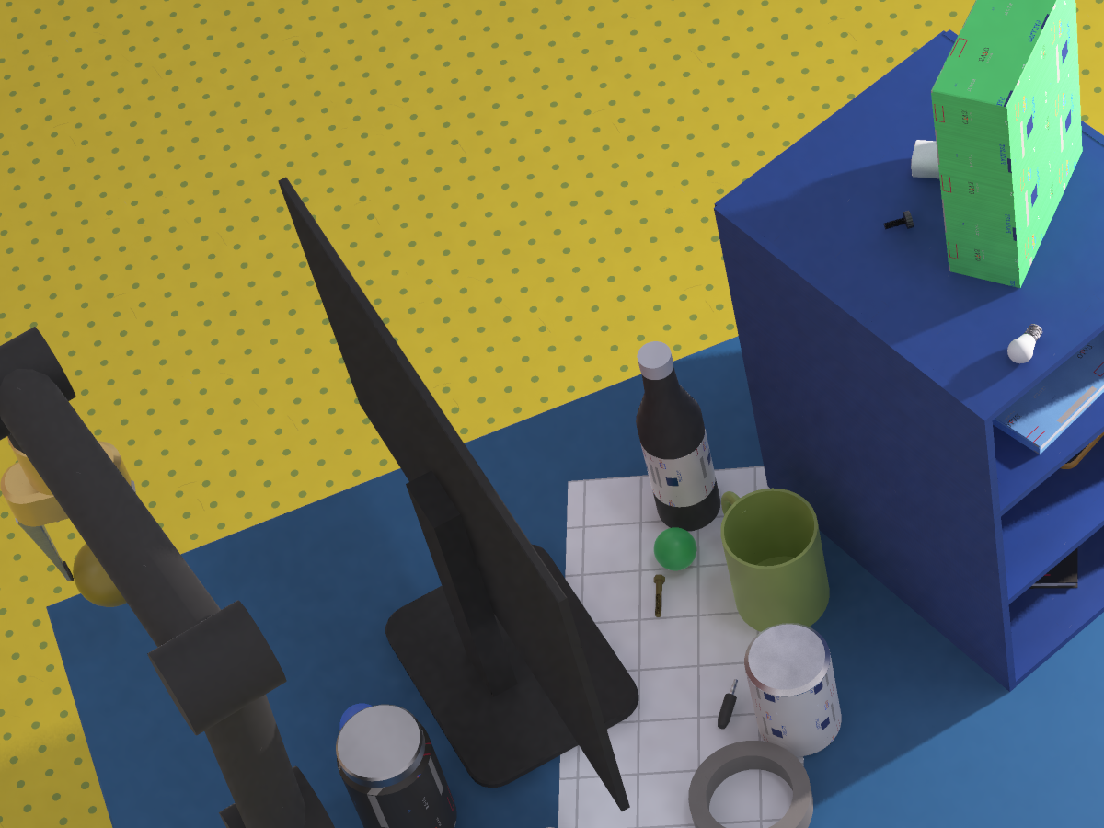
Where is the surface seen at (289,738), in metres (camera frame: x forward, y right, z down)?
(2.739, -0.239, 0.296)

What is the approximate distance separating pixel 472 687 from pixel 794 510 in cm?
33.4

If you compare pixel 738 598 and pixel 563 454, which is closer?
pixel 738 598

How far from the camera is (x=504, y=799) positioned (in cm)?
266.2

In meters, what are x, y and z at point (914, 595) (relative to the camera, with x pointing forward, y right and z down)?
(2.682, 0.324, 0.162)

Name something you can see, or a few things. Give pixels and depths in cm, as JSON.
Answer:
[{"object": "box", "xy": [1006, 132], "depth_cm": 225.1}, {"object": "bulb", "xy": [1024, 344], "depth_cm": 233.8}]

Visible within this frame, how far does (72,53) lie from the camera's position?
4.635m

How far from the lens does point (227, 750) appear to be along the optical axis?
7.295 feet

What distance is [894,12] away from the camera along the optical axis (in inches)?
172.92

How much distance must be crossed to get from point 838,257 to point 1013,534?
1.010 feet

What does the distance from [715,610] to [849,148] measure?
473mm

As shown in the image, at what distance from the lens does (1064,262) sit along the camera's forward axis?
240.4 cm

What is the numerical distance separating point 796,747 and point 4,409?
743 millimetres

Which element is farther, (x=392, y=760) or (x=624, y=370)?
(x=624, y=370)

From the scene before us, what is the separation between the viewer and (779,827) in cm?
257.1

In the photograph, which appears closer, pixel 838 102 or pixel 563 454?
pixel 563 454

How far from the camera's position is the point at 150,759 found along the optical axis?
275.1 centimetres

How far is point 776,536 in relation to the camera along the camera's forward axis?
2737mm
